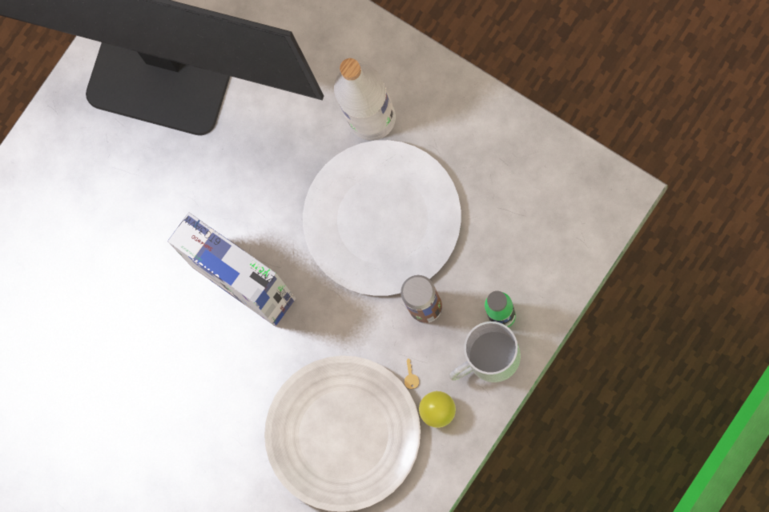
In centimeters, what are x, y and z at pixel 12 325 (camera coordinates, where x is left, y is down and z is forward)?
(59.4, 11.1, 416.2)

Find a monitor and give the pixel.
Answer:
(171, 56)

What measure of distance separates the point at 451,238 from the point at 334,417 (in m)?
0.336

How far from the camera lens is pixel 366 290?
13.440 feet

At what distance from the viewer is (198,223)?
3.940 m

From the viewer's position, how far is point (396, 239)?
4119 mm

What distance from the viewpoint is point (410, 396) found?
13.285 ft

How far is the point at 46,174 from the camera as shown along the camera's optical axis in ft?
13.797

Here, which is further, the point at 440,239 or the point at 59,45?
the point at 59,45

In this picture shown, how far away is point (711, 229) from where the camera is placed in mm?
4960

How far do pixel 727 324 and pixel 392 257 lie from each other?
40.73 inches

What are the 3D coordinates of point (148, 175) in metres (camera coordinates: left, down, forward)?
(0.379, -0.129, 4.187)

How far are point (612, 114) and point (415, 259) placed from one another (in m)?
1.036

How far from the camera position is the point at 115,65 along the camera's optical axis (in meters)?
4.218

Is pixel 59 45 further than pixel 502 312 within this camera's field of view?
Yes

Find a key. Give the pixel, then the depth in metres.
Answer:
[411, 378], 4.075 metres

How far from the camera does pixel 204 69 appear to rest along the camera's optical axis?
407.5 centimetres

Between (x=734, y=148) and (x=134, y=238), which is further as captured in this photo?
(x=734, y=148)

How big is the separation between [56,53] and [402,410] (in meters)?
1.453
